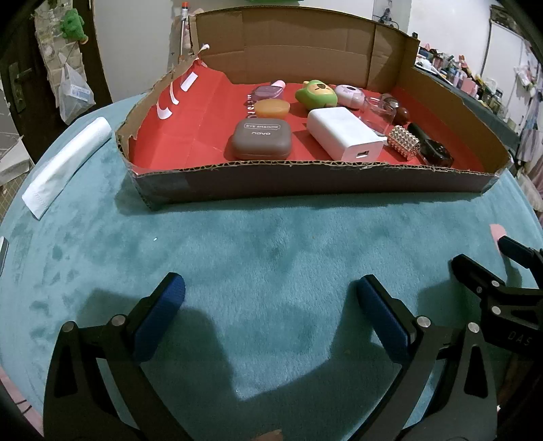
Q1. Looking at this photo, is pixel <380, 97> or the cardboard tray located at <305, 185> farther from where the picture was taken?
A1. pixel <380, 97>

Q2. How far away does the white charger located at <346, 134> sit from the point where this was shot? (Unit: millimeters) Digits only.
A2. 147

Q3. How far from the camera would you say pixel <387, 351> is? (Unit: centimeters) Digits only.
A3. 6.4

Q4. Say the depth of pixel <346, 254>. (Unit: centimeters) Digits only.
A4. 11.7

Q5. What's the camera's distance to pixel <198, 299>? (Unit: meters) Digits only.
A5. 0.100

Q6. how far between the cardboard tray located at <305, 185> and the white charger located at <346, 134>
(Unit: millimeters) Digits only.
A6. 62

